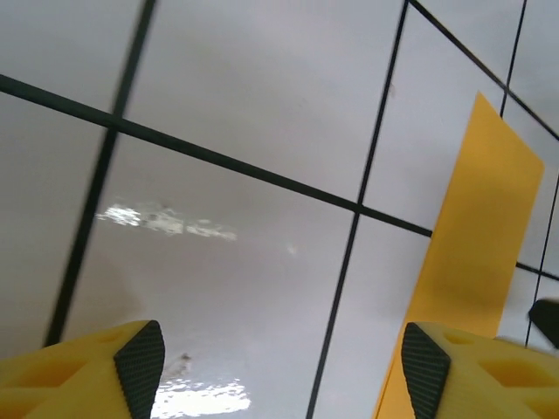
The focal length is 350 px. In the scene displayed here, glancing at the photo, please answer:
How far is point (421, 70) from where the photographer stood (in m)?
0.165

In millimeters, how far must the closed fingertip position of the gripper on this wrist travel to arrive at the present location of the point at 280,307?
38

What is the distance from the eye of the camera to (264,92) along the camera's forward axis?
12.1 centimetres

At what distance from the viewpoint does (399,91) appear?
15.8 cm

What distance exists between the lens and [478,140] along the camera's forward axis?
0.196 meters

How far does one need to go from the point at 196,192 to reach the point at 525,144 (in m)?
0.227

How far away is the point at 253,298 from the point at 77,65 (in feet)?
0.295

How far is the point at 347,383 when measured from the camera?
0.154m

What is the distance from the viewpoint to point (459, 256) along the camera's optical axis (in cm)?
19.5

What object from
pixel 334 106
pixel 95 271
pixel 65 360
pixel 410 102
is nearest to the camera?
pixel 65 360

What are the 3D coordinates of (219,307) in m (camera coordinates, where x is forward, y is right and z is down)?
(0.118, -0.020, 0.033)

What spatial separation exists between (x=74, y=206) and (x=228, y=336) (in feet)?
0.213

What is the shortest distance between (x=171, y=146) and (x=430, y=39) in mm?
139

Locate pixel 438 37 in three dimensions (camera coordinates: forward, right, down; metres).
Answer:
(0.170, 0.080, -0.086)

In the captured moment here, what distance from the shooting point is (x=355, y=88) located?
0.144m

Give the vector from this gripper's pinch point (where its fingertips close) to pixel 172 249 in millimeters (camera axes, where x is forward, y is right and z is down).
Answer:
(14, -34, -22)

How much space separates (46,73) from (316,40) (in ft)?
0.298

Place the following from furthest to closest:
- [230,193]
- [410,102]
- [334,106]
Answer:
[410,102]
[334,106]
[230,193]

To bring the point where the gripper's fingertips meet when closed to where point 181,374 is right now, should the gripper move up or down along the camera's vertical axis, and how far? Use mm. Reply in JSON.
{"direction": "down", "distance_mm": 19}

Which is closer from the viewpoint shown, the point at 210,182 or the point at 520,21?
the point at 210,182

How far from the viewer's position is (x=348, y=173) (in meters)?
0.145

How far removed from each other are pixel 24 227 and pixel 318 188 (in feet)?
0.314

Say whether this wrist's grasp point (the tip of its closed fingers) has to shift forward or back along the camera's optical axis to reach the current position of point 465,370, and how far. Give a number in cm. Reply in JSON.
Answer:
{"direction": "back", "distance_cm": 2.8}

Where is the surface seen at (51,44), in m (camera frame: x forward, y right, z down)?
(0.087, -0.058, -0.042)

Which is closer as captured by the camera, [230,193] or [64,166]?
[64,166]

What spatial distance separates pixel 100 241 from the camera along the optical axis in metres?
0.097

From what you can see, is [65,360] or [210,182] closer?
[65,360]
